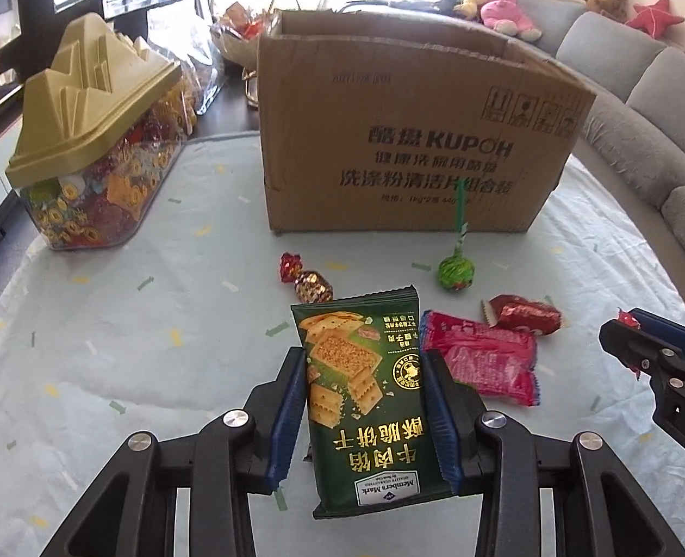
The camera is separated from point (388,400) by 108 mm.
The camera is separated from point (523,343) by 189 mm.
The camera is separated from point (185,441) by 72 mm.
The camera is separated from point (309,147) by 197 mm.
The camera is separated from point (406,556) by 122 mm.
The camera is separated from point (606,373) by 185 mm.
